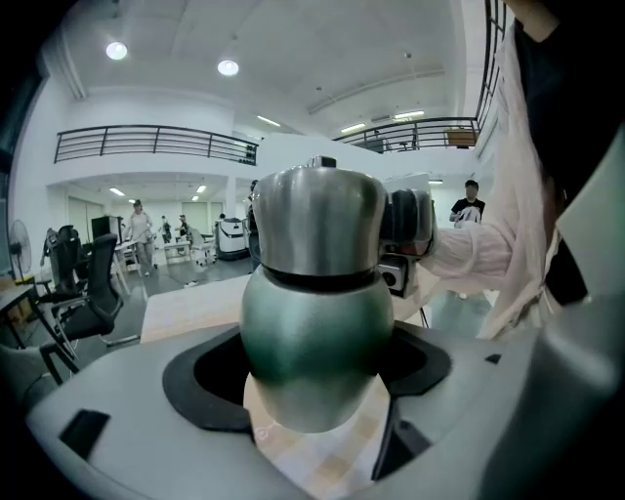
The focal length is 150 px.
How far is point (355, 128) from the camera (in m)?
5.696
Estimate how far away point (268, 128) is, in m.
5.222
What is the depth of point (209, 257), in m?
3.278
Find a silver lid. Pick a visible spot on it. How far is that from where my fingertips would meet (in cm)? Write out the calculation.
Where the fingertips would meet: pixel (323, 318), depth ~ 11.0 cm
Silver lid: pixel (317, 216), depth ~ 10.5 cm
Forward = object depth - fingertip depth = 10.5 - 11.0 = -0.5 cm
Right of the fingertips ~ -0.5 cm
Down from the fingertips ~ -7.8 cm
Straight-line distance = sqrt(forward**2 + right**2 + down**2) = sqrt((-0.5)**2 + (-0.5)**2 + (-7.8)**2) = 7.8 cm
